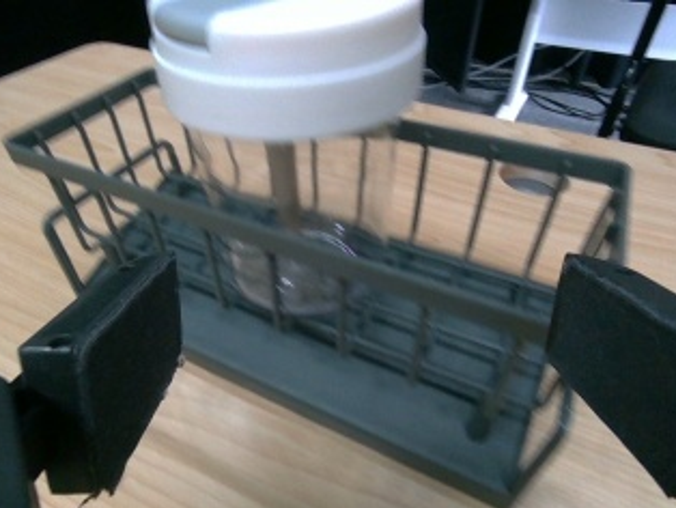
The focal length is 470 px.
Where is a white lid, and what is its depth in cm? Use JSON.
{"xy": [283, 69], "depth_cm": 11.4}
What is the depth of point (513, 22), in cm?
186.7
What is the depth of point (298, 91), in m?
0.12
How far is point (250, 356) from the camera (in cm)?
21.5
